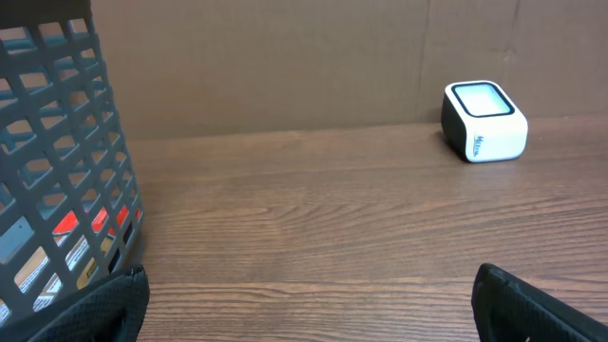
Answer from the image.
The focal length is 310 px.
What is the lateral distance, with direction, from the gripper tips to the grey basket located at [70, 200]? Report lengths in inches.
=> About 6.3 inches to the left, I think.
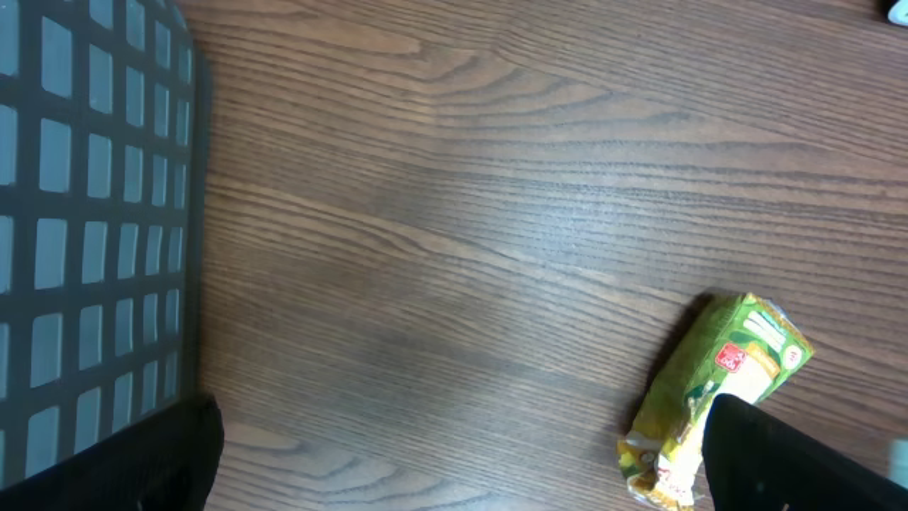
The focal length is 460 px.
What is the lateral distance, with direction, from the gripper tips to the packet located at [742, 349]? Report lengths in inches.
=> About 6.5 inches to the right, I think.
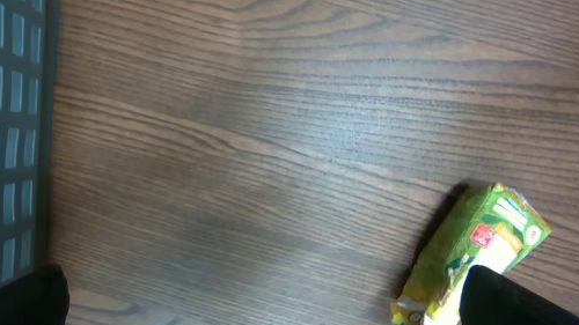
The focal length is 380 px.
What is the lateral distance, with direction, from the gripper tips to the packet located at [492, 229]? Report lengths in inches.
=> About 6.5 inches to the right, I think.
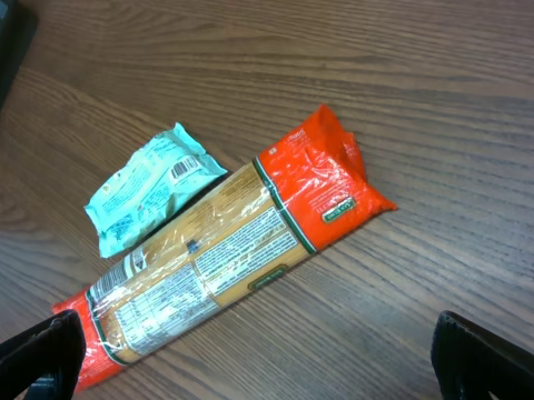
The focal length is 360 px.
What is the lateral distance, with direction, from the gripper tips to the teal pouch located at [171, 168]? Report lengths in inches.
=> About 2.9 inches to the left, I think.
